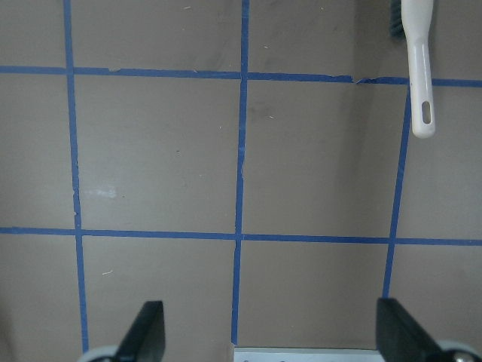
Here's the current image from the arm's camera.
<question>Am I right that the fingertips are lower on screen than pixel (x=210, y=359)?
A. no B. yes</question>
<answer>A.</answer>
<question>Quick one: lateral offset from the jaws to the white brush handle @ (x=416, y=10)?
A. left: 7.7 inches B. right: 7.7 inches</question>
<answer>B.</answer>
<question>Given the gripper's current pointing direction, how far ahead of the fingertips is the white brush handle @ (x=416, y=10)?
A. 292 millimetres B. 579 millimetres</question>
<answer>A.</answer>
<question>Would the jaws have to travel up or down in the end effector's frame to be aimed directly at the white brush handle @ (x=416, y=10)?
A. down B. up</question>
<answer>B.</answer>
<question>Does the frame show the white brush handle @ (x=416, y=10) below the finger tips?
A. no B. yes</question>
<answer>A.</answer>
